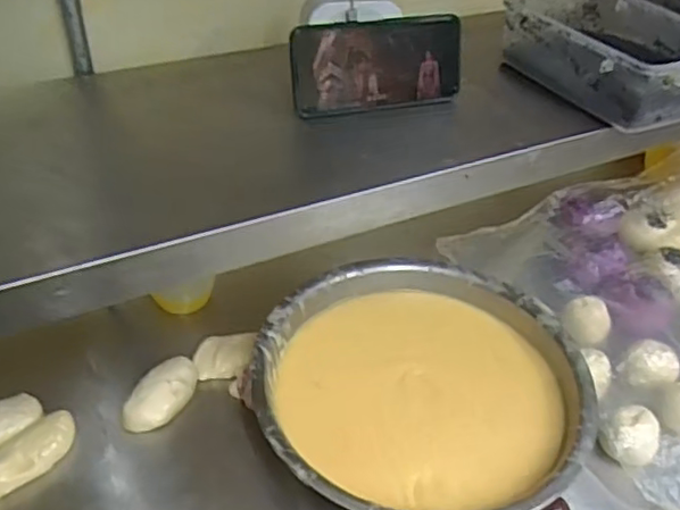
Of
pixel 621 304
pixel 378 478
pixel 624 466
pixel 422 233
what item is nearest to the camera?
pixel 378 478

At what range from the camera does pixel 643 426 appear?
0.676 metres

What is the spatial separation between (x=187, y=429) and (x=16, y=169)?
30.3 centimetres

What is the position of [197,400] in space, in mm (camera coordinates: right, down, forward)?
(-151, 154, 721)

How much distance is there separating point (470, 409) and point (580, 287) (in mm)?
282

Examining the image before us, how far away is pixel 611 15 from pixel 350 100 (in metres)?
0.334

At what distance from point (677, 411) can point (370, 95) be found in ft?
1.483

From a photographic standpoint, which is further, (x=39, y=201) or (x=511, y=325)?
(x=511, y=325)

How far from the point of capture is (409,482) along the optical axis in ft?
1.949

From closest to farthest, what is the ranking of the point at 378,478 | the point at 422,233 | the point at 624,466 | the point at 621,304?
1. the point at 378,478
2. the point at 624,466
3. the point at 621,304
4. the point at 422,233

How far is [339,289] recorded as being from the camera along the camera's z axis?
75.1 cm

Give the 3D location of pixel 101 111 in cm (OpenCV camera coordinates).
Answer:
(-23.7, -14.2, 67.7)

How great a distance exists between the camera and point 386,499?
58.0cm

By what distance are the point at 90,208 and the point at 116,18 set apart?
0.202 metres

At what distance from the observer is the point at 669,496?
0.643 meters

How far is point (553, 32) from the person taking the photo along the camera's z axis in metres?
0.652

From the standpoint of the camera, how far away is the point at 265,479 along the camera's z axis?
66.0cm

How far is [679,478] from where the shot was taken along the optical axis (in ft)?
2.119

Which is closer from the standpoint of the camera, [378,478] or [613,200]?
[378,478]

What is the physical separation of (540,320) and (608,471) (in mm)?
160

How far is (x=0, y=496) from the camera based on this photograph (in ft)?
2.036

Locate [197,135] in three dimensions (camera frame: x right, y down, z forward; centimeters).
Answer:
(-15.3, -12.8, 73.0)
